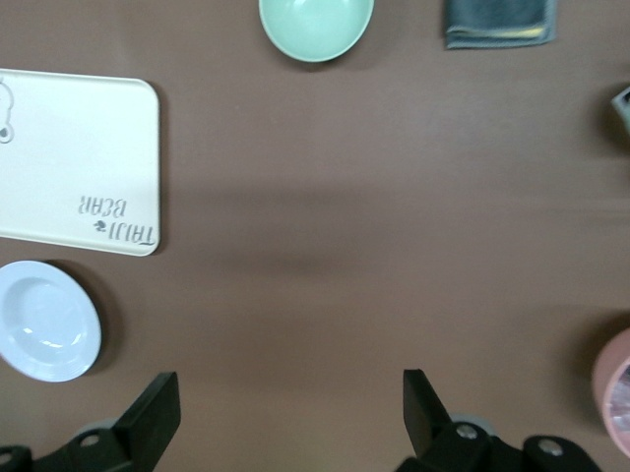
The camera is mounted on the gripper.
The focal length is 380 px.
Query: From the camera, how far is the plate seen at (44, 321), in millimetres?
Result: 659mm
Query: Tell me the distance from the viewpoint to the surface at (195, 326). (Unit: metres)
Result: 0.624m
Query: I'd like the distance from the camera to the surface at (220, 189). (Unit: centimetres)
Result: 56.5cm
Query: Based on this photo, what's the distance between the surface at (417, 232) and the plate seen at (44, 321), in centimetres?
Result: 64.7cm
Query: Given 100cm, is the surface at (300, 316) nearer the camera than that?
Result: Yes
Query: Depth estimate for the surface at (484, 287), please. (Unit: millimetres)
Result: 532mm
